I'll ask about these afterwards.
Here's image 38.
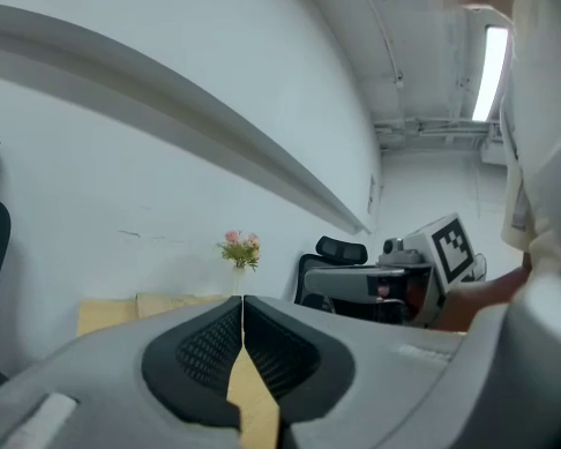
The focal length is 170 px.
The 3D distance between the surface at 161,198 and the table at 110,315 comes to 436 mm.
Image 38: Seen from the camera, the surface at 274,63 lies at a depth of 635 mm.
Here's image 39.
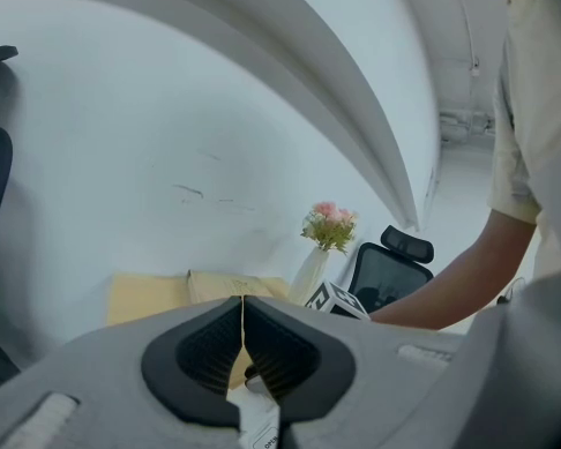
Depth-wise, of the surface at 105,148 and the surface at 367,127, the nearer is the surface at 105,148.
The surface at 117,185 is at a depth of 266 mm.
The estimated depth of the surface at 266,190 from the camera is 530 mm.
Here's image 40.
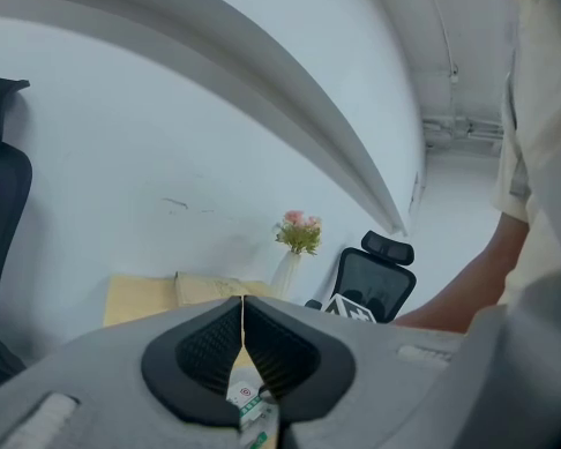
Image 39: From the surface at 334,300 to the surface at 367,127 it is 797 mm.
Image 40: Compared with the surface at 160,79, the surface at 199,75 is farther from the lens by 65 mm.
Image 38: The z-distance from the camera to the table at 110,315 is 351 mm.
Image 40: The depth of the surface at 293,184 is 749 mm.
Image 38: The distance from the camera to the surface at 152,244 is 520 mm.
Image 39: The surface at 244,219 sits 513 mm from the camera.
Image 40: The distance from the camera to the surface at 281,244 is 810 mm.
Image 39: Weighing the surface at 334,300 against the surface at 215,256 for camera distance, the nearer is the surface at 334,300.
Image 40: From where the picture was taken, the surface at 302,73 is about 436 mm away.
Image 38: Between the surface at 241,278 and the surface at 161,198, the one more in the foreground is the surface at 161,198.
